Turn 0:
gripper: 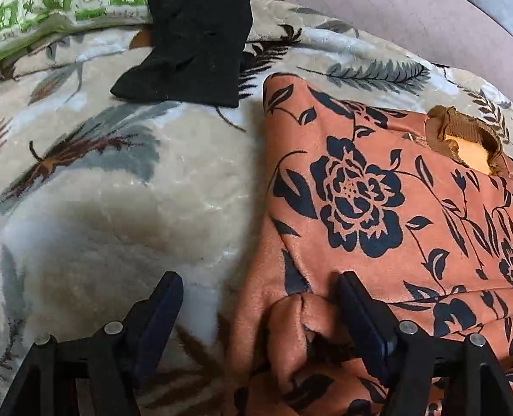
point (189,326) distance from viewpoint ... 11.2 cm.
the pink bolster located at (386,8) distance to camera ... 29.3 cm.
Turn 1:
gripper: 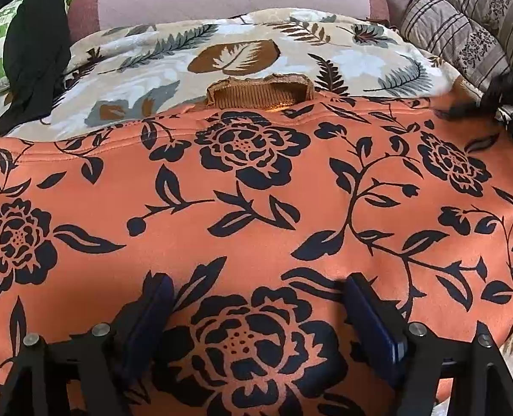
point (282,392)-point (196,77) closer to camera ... Point (282,392).
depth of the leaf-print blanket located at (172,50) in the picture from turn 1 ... 35.1 cm.
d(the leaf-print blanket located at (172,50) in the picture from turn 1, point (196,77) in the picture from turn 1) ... 12.2 cm.
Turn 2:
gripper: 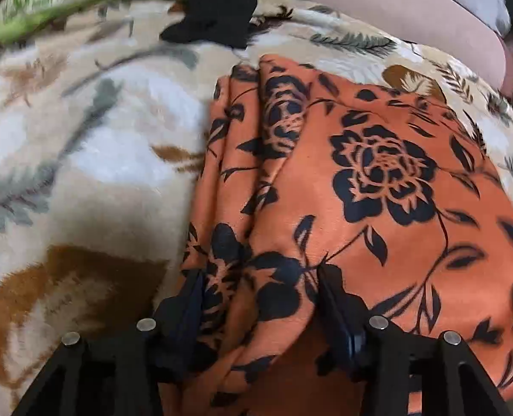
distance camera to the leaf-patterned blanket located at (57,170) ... 13.5 cm.
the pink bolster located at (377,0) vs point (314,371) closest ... Point (314,371).
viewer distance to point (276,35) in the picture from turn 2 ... 32.7 cm.
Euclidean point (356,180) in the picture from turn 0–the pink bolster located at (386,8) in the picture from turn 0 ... 37.4 cm.
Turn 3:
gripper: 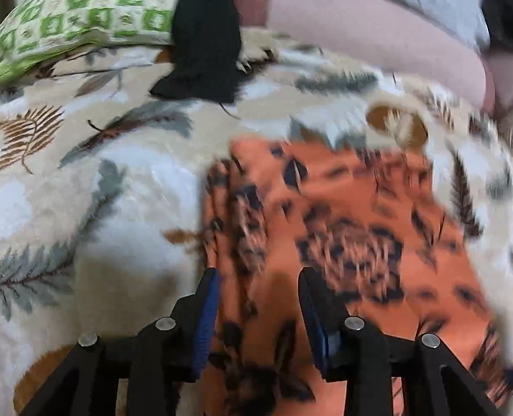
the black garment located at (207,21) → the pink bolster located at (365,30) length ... 34.3 cm.
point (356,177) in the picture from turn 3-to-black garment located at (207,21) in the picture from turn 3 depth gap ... 11.8 cm.
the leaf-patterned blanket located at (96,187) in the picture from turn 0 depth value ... 11.4 cm.
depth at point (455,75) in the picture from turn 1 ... 34.7 cm.
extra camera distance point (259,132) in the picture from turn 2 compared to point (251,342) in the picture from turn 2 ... 5.4 cm.
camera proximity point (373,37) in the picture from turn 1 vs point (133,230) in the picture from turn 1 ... Point (133,230) in the picture from turn 1.
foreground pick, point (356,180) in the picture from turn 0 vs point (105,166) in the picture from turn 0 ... Point (105,166) in the picture from turn 0.
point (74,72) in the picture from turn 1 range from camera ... 32.1 cm.
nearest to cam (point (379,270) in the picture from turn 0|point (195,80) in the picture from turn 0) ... Point (379,270) in the picture from turn 0.
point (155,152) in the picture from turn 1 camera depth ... 16.5 cm.
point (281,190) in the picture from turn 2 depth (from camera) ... 11.0 cm.
